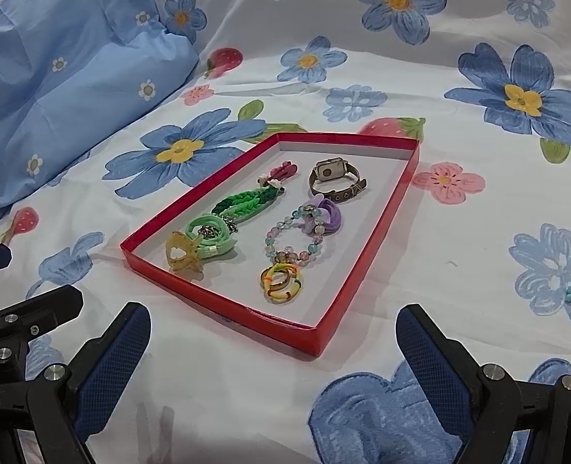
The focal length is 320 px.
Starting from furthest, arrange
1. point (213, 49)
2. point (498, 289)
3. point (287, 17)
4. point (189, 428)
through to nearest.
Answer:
1. point (213, 49)
2. point (287, 17)
3. point (498, 289)
4. point (189, 428)

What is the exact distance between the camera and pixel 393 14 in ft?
1.54

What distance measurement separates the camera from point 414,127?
1.316 feet

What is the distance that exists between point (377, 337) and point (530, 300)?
0.13 meters

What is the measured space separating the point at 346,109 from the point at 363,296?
0.39 metres

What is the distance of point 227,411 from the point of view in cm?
15.2

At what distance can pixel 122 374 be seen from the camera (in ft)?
0.28

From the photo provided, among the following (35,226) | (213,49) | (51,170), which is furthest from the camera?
(213,49)

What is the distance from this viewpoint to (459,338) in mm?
174

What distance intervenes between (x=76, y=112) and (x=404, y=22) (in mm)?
703

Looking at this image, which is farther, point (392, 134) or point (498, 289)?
point (392, 134)

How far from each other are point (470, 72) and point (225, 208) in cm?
50.2

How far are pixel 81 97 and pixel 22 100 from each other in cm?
19.1

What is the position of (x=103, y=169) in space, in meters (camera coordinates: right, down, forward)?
(-0.329, -0.110, 0.500)

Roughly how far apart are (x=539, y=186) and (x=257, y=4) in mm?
654

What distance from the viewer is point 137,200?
39.4cm

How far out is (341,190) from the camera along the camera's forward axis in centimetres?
32.1

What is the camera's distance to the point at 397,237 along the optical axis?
0.864ft

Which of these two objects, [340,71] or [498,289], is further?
[340,71]

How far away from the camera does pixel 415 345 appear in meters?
0.10

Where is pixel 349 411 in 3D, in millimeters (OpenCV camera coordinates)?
(35, 97, 150)

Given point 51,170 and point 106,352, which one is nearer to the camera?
point 106,352

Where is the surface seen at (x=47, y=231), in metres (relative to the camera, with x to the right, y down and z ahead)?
(-0.349, 0.003, 0.372)
